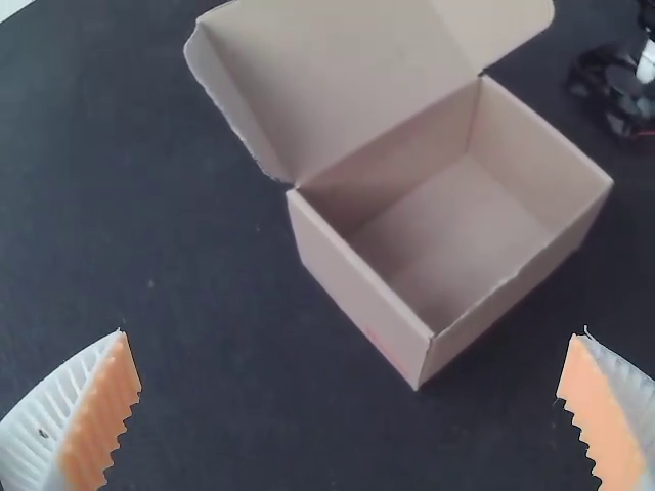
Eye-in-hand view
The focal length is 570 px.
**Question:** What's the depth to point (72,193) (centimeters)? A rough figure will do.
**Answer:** 45 cm.

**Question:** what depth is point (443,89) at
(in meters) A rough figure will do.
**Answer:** 0.37 m.

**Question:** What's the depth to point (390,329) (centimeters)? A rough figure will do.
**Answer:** 33 cm.

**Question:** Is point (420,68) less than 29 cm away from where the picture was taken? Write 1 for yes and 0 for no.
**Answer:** 0

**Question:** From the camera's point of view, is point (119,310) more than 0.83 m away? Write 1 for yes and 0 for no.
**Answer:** 0

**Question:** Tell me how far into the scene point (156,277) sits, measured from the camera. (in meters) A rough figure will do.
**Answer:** 0.41 m.

